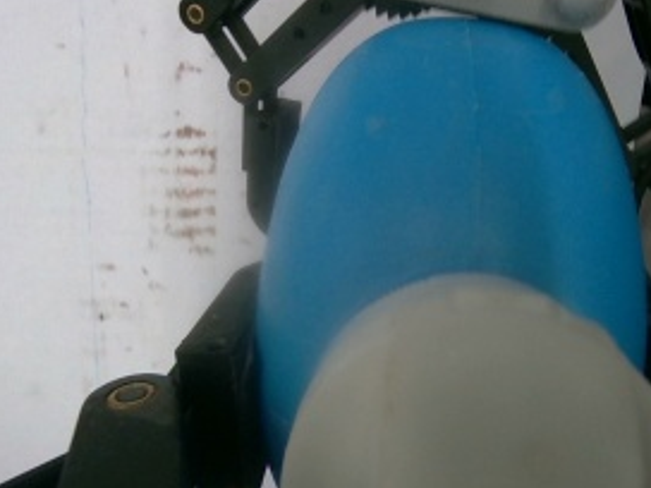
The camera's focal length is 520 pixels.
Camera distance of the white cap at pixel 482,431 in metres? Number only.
0.051
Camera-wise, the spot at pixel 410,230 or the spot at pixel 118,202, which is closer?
spot at pixel 410,230
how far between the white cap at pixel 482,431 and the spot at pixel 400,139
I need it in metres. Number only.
0.042
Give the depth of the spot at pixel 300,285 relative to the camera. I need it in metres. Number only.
0.076
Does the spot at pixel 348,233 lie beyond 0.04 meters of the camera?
Yes.
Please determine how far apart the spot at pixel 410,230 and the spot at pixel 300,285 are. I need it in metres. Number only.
0.018
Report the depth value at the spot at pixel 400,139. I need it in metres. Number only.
0.074
